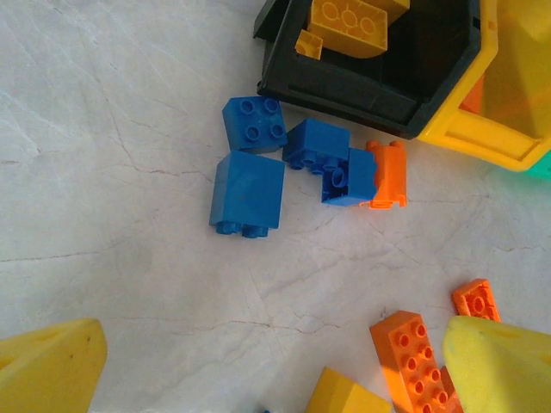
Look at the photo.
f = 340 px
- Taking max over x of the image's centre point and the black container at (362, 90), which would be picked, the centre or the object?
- the object
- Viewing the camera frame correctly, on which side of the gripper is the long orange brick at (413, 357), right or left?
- right
